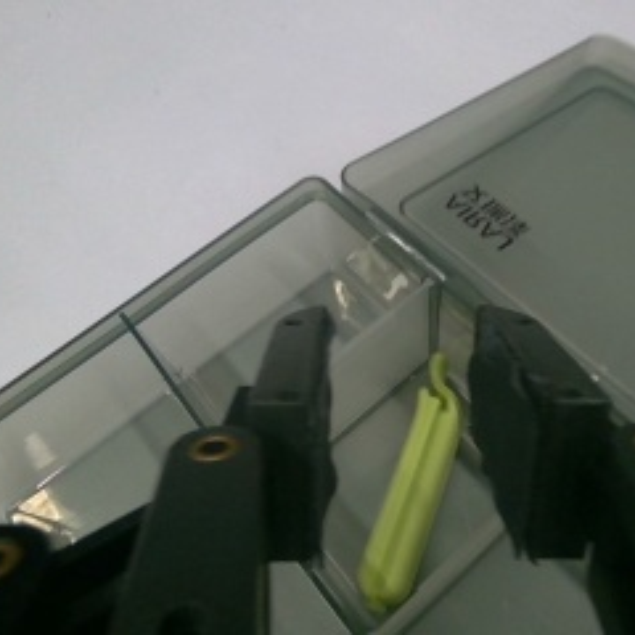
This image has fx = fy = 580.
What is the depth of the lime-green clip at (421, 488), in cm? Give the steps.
Actual size ≈ 1.4 cm
Edges: (392, 479), (443, 495)
Size in pixels = sqrt((443 - 392)^2 + (495 - 479)^2) = 53 px
Distance = focal length * actual size / size in pixels = 580 * 1.4 / 53 = 15.3 cm
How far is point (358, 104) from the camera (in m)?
0.236
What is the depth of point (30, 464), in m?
0.155
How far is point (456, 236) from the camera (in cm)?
18.1
